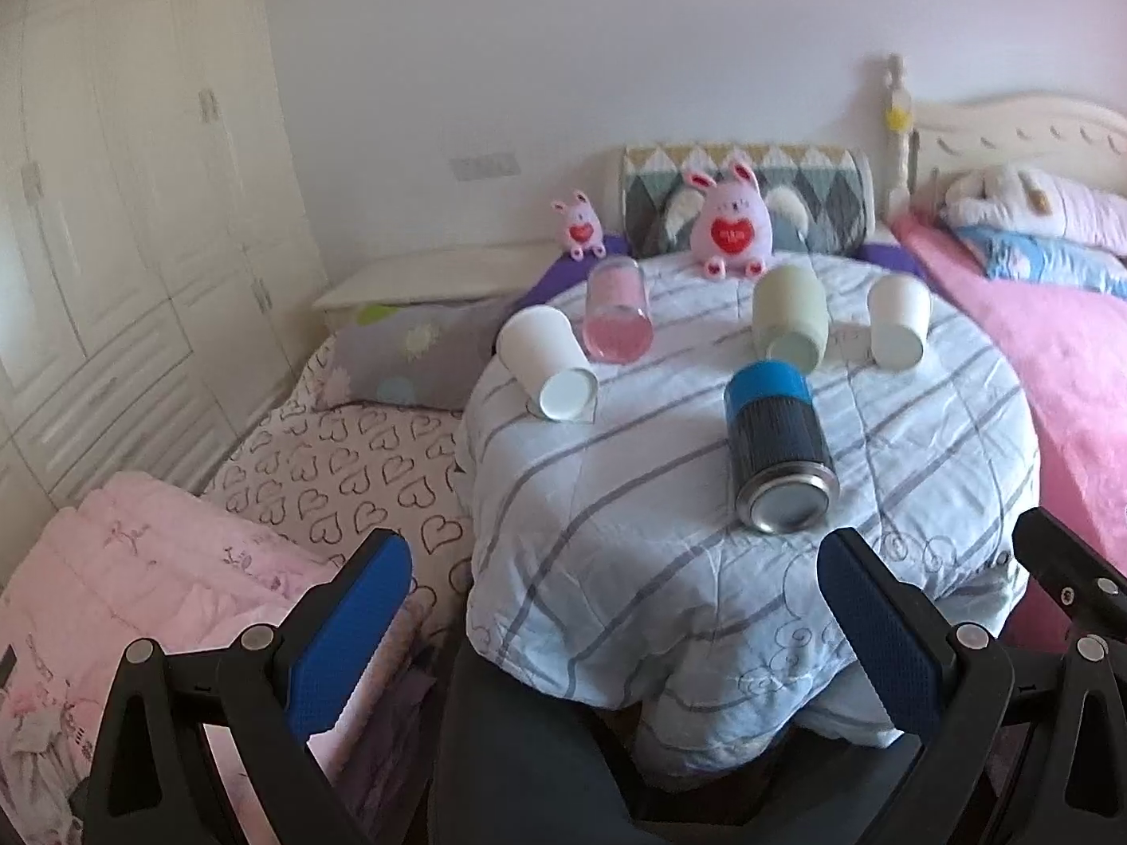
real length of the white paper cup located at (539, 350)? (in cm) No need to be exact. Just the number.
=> 10
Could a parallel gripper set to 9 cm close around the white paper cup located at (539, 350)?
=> yes
